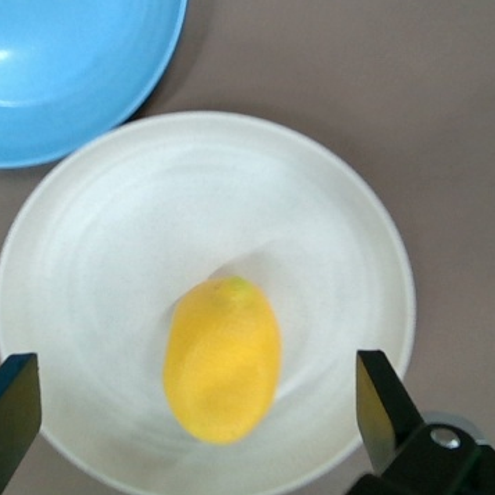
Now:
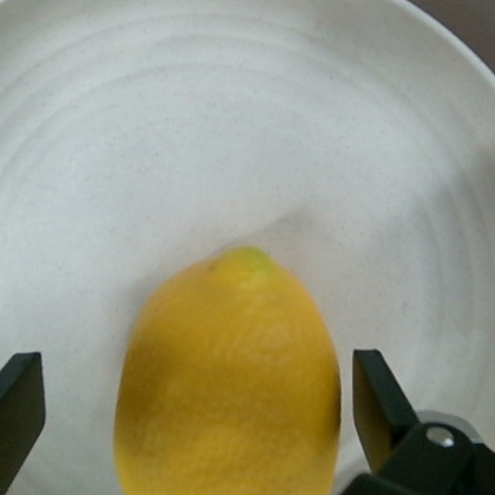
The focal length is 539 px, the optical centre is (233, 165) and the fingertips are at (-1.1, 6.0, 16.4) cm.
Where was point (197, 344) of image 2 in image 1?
[209, 327]
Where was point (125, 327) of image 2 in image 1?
[161, 312]
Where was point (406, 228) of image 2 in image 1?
[325, 262]
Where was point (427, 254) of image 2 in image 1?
[336, 276]
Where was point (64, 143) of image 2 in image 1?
[128, 207]
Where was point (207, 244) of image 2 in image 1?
[210, 267]
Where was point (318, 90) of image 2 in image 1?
[277, 183]
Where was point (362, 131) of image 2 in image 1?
[302, 207]
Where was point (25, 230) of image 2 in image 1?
[103, 256]
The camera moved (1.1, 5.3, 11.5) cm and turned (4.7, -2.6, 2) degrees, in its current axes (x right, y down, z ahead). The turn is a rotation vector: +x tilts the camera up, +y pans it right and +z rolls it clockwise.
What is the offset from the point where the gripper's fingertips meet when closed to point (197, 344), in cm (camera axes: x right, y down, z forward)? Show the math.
In image 1: (209, 327)
Lens distortion: small
With the camera's turn undone = (209, 327) rotated by (-4.7, 2.6, -2) degrees = (240, 377)
Disparity in x = 240 - 197 = 43 px
Pixels from centre = 240 - 233 = 7 px
Depth = (focal length · move right - pixels from centre · move ahead) / disparity = (539 · 1.1 - 7 · 11.5) / 43 = (592.9 - 80.5) / 43 = 512.4 / 43 = 11.9 cm
Right of the camera = (x - centre x) · depth / focal length = (197 - 233) · 11.9 / 539 = -0.8 cm
Down from the camera = (y - centre y) · depth / focal length = (344 - 165) · 11.9 / 539 = 4.0 cm
From the fingertips = (right, down, depth) - fingertips = (-0.8, 4.0, 11.9) - (-1.1, 6.0, 16.4) = (0.3, -2.0, -4.5) cm
Would the fingertips close on that exact spot? no
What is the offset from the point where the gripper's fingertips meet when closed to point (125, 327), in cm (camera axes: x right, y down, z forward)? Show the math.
In image 1: (161, 312)
Lens distortion: small
With the camera's turn undone = (161, 312) rotated by (-4.7, 2.6, -2) degrees = (190, 362)
Disparity in x = 190 - 125 = 65 px
Pixels from centre = 190 - 233 = -43 px
Depth = (focal length · move right - pixels from centre · move ahead) / disparity = (539 · 1.1 - (-43) · 11.5) / 65 = (592.9 - (-494.5)) / 65 = 1087.4 / 65 = 16.7 cm
Right of the camera = (x - centre x) · depth / focal length = (125 - 233) · 16.7 / 539 = -3.3 cm
Down from the camera = (y - centre y) · depth / focal length = (327 - 165) · 16.7 / 539 = 5.0 cm
From the fingertips = (right, down, depth) - fingertips = (-3.3, 5.0, 16.7) - (-1.1, 6.0, 16.4) = (-2.2, -1.0, 0.3) cm
Would the fingertips close on that exact spot? maybe
